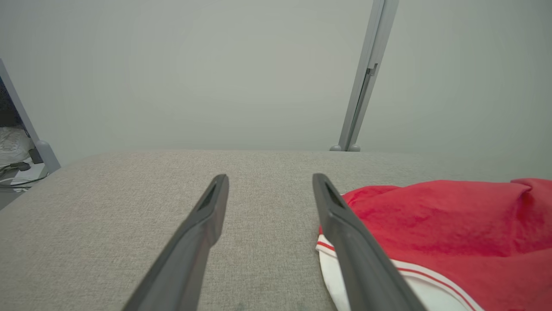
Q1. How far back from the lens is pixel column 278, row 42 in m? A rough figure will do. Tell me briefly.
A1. 0.55 m, roughly.

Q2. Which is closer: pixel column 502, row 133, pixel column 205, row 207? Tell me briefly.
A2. Pixel column 205, row 207.

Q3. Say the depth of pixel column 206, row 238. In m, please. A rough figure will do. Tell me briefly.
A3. 0.08 m.

